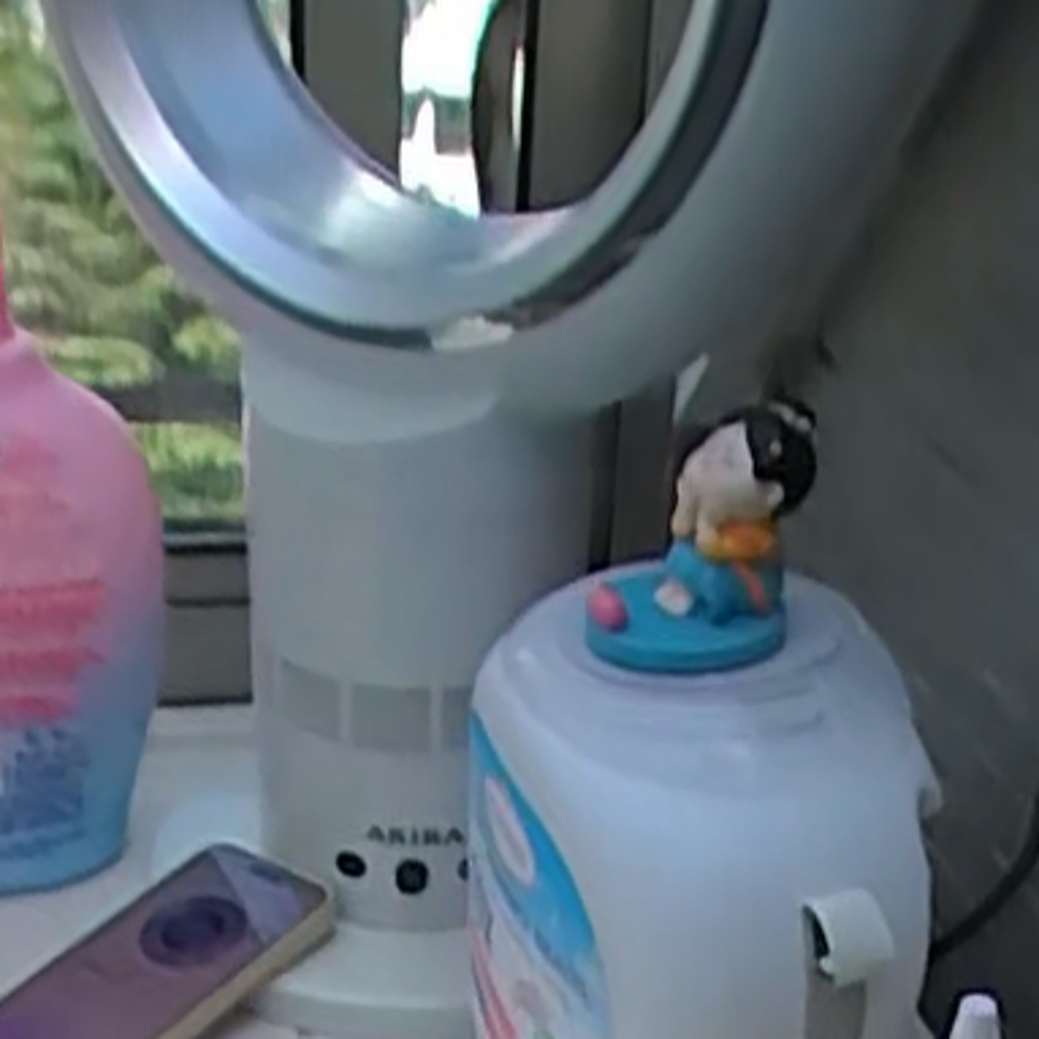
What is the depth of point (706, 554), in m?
0.54
